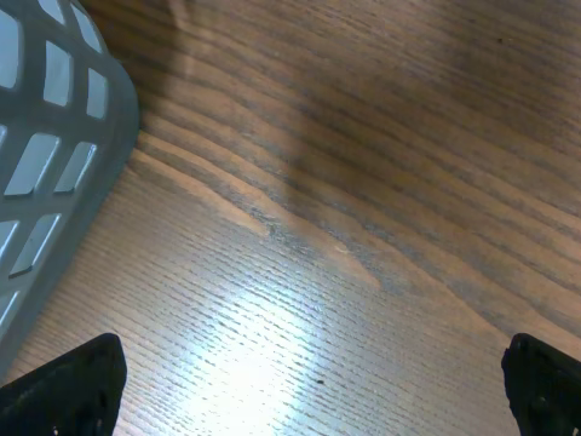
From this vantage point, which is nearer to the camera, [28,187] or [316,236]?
[28,187]

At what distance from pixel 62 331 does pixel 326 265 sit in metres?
0.149

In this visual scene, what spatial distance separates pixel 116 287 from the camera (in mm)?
212

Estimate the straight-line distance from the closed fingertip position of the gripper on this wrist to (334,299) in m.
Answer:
0.100

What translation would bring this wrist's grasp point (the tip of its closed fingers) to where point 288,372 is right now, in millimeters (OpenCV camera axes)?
(-5, 44, 104)

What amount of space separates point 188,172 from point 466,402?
0.179 metres

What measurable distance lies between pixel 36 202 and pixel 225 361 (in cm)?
11.5

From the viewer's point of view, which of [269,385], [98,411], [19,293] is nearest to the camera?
[98,411]

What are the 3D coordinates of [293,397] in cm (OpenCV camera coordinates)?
(0.2, 9.1, 19.9)

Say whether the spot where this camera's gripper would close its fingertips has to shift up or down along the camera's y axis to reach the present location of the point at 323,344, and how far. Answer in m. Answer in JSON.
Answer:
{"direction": "down", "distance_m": 0.029}

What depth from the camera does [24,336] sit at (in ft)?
0.701

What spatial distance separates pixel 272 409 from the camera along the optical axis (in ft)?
0.660

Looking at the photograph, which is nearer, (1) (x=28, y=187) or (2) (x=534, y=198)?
(1) (x=28, y=187)

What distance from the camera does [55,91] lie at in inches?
4.84

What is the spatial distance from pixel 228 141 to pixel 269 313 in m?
0.089

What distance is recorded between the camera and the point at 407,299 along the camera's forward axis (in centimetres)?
18.8

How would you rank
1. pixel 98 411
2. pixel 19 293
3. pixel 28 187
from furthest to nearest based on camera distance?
pixel 19 293 → pixel 28 187 → pixel 98 411

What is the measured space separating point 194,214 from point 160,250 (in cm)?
2.6

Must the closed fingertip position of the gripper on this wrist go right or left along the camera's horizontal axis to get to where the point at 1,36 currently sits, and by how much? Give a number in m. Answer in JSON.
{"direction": "left", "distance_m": 0.075}

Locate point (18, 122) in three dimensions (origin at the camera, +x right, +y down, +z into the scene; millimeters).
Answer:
(-75, -26, 112)

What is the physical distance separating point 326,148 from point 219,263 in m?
0.079

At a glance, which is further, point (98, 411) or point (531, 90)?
point (531, 90)

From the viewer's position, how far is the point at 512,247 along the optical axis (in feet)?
0.588

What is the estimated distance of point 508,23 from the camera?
17.5 centimetres

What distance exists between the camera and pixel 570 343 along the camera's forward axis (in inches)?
6.95

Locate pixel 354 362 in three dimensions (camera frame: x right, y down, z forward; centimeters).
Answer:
(3.2, 7.2, 19.3)

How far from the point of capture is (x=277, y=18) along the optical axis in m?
0.192
